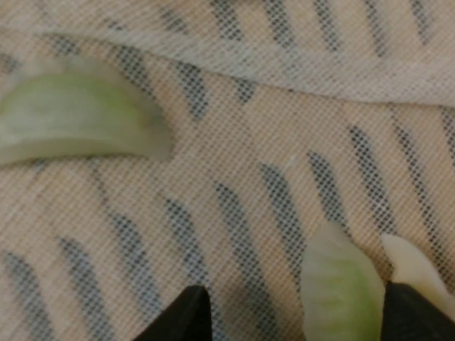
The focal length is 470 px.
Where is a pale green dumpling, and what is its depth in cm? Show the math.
Position in the image: (67, 110)
Edge pixels: (67, 57), (72, 155)
Size in the image = sqrt((72 - 67)**2 + (155 - 57)**2) = 98 px
Actual size ~ 2.5 cm
Depth = focal length * actual size / size in the image = 470 * 2.5 / 98 = 12.0 cm
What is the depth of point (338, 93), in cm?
13.1
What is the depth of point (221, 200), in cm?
12.7
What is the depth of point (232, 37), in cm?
12.6
